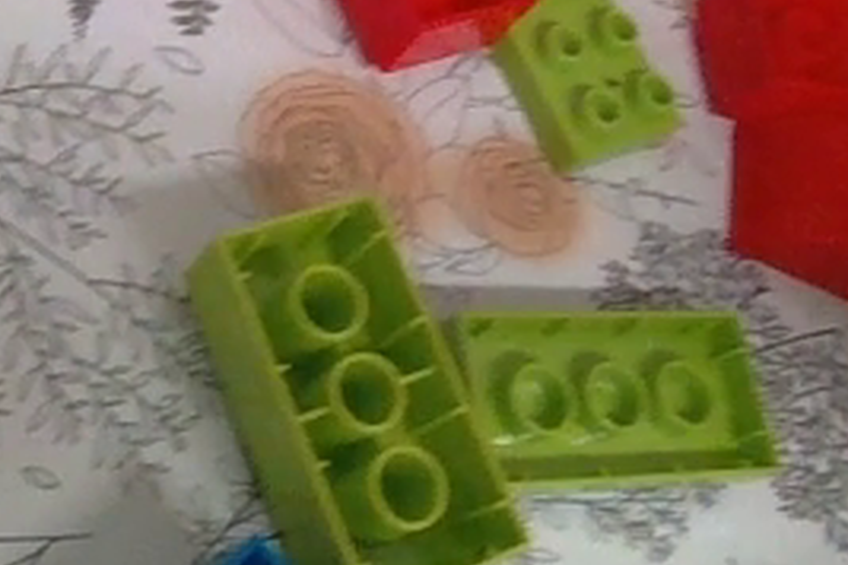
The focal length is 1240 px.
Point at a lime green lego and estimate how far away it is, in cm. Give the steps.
Pixel: (379, 480)
Endpoints: (246, 451), (453, 362)
Size in the image = √((453 − 246)² + (451 − 362)²) = 225 px
Real size ≈ 3.7 cm
Distance from the camera = focal length × real size / size in the image = 1240 × 3.7 / 225 = 20.4 cm
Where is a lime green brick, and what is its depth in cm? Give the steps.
Pixel: (605, 395)
Endpoints: (610, 312), (615, 483)
Size in the image = √((615 − 610)² + (483 − 312)²) = 171 px
Real size ≈ 3.1 cm
Distance from the camera = focal length × real size / size in the image = 1240 × 3.1 / 171 = 22.5 cm
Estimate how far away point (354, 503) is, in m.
0.196
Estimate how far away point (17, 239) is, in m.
0.215
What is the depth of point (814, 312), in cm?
26.9
